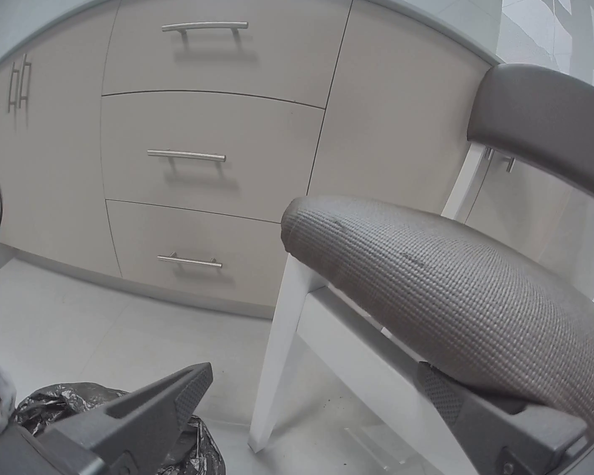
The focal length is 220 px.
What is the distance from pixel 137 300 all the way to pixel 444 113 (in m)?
0.928

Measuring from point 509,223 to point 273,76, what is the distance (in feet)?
2.125

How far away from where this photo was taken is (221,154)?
1.230 ft

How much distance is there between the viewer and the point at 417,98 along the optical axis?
32.6 cm

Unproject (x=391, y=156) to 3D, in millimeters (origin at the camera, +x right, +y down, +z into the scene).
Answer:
(176, -156, 375)

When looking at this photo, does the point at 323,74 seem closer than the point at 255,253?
Yes

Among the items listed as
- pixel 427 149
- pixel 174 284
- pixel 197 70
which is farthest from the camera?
pixel 174 284

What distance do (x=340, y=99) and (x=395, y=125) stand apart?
110 mm

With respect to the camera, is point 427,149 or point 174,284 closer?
point 427,149

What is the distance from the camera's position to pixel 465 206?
0.410 m

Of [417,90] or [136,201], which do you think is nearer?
[417,90]

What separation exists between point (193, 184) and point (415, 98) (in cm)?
44.3

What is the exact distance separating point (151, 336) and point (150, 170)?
0.416m

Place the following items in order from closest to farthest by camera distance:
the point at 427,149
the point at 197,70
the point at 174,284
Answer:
the point at 197,70 → the point at 427,149 → the point at 174,284

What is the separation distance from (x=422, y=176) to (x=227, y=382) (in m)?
0.618

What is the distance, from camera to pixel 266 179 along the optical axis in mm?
396

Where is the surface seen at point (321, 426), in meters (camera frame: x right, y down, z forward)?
(0.048, 0.403, 0.361)

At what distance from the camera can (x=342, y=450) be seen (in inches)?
12.35

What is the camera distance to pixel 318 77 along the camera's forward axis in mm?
319

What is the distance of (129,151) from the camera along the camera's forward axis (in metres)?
0.362

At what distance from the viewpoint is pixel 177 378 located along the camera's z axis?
2.59 inches

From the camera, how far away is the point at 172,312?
1.875 ft

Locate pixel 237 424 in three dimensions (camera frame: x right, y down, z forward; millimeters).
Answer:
(-129, 376, 341)
